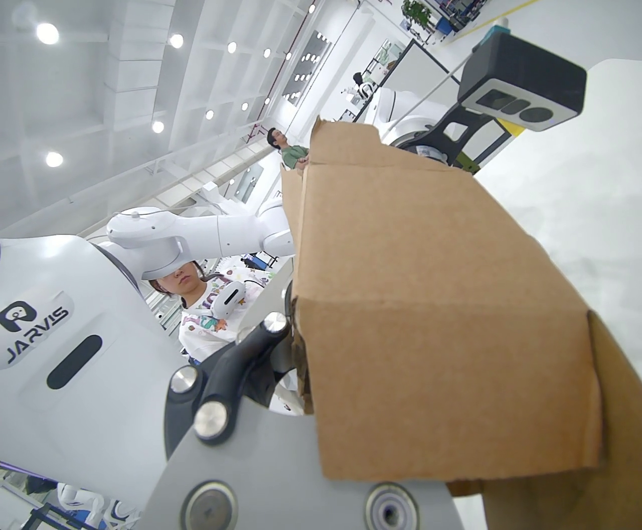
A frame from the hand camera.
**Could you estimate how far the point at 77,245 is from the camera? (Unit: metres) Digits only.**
0.33

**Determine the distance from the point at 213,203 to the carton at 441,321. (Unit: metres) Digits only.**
6.38

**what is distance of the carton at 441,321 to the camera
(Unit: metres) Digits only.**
0.06

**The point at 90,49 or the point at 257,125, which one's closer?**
point at 90,49

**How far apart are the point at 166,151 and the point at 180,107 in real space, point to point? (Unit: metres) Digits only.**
0.97

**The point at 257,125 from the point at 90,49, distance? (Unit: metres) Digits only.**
4.08

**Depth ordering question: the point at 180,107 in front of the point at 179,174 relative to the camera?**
Yep.

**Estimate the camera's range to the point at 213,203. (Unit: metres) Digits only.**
5.79

